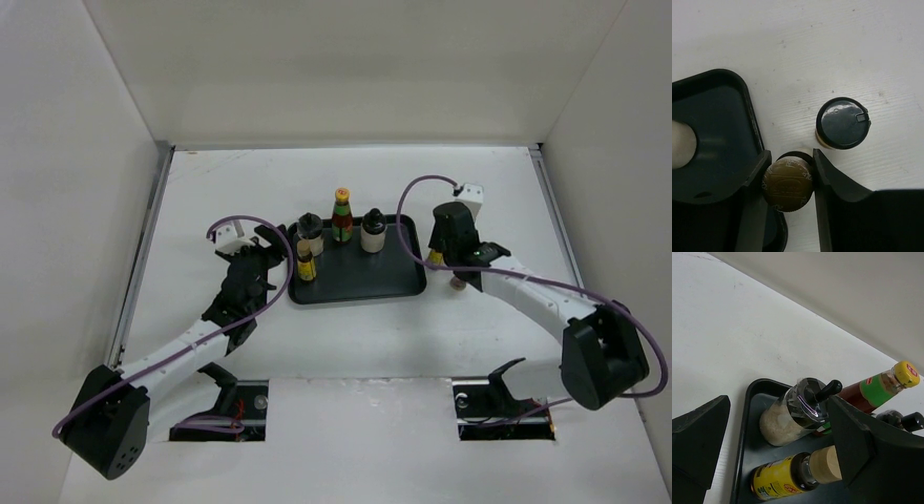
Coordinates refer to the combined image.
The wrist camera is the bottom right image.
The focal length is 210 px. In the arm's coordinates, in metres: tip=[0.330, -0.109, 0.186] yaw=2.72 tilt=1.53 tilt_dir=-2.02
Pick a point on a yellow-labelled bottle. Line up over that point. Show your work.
Yellow-labelled bottle: pixel (783, 479)
Where the gripper would land: (711, 459)
Gap right in the picture ≈ 0.055 m
Gap up in the picture ≈ -0.032 m
Picture right, in the arm's axes = (cos(yaw), sin(yaw)) = (cos(2.72), sin(2.72)) = (-0.912, 0.409)
Picture up, in the arm's axes = (-sin(yaw), cos(yaw)) = (-0.409, -0.912)
Move = gap right × picture right + gap up × picture up = 0.055 × (-0.912, 0.409) + (-0.032) × (-0.409, -0.912) = (-0.037, 0.052) m
Goal = tip + move = (0.330, -0.109) + (-0.037, 0.052) = (0.293, -0.057) m
Distance to move = √((-0.037)² + 0.052²) = 0.064 m
Lined up before the move (within 0.02 m)? 0.064 ≥ 0.02, so no
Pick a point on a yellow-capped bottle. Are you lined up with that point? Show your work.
Yellow-capped bottle: pixel (878, 390)
Where the gripper would land: (711, 459)
Gap right in the picture ≈ 0.155 m
Gap up in the picture ≈ 0.070 m
Picture right, in the arm's axes = (cos(yaw), sin(yaw)) = (cos(2.72), sin(2.72)) = (-0.912, 0.409)
Picture up, in the arm's axes = (-sin(yaw), cos(yaw)) = (-0.409, -0.912)
Move = gap right × picture right + gap up × picture up = 0.155 × (-0.912, 0.409) + 0.070 × (-0.409, -0.912) = (-0.170, 0.000) m
Goal = tip + move = (0.330, -0.109) + (-0.170, 0.000) = (0.160, -0.109) m
Distance to move = √((-0.170)² + 0.000²) = 0.170 m
Lined up (within 0.02 m)? 0.170 ≥ 0.02, so no
